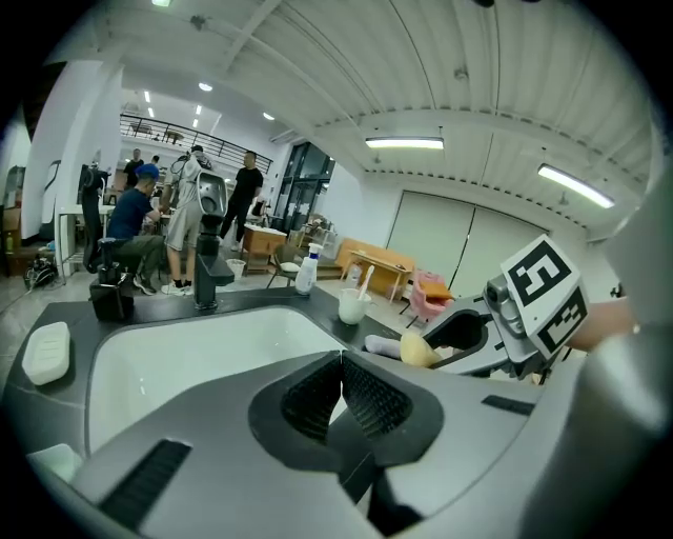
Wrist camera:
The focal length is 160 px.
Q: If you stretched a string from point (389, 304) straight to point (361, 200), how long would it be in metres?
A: 2.77 m.
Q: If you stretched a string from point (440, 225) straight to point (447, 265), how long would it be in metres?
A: 0.90 m.
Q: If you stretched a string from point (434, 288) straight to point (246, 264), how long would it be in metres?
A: 2.97 m.
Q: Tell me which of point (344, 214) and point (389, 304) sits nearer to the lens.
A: Point (389, 304).
